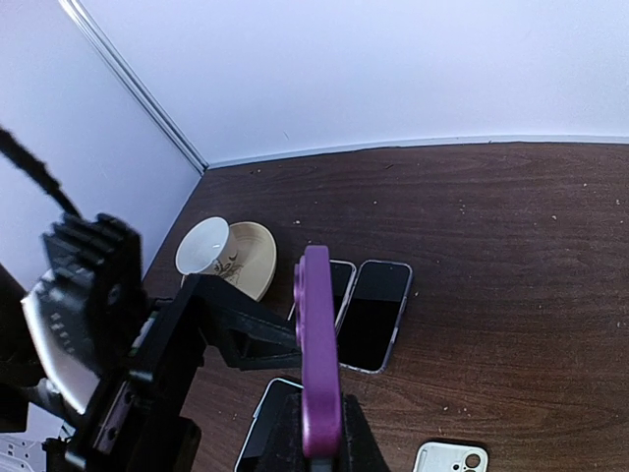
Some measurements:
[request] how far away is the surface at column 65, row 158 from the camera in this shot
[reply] 55.5 cm.
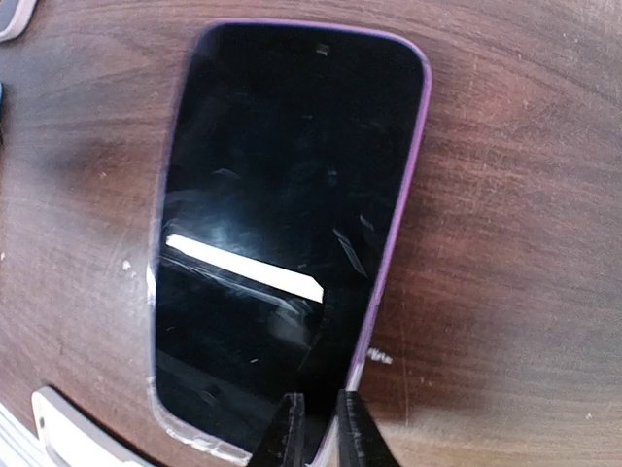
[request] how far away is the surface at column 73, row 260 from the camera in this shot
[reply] 12.7 cm.
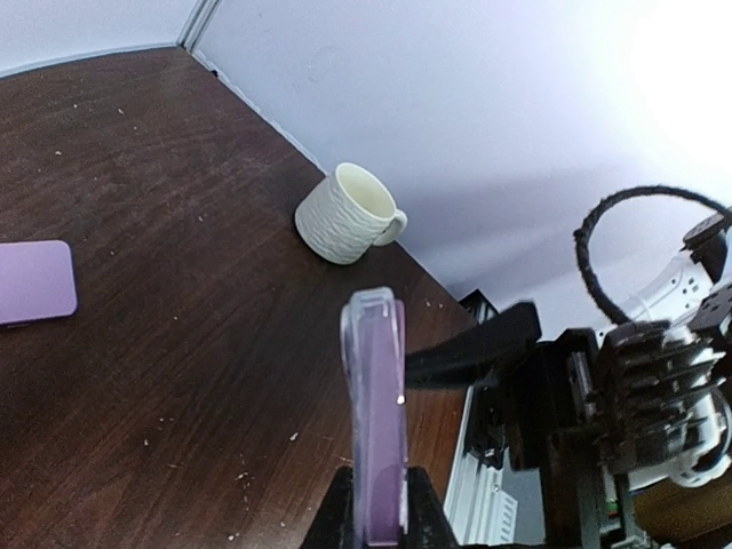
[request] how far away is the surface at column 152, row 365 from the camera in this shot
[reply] 25.7 cm.
